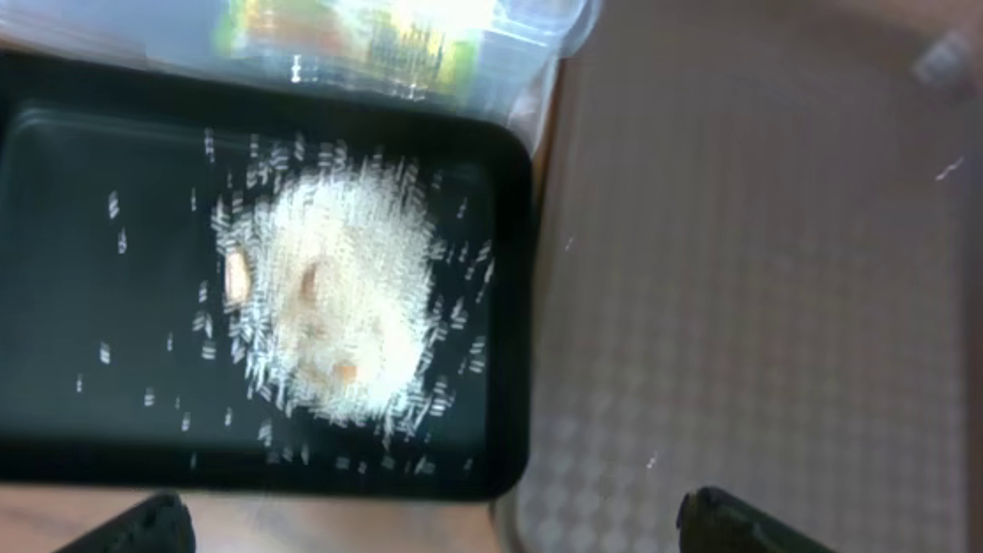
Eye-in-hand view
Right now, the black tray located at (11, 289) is 264 mm from the gripper tips.
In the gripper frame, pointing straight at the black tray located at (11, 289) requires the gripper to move down.
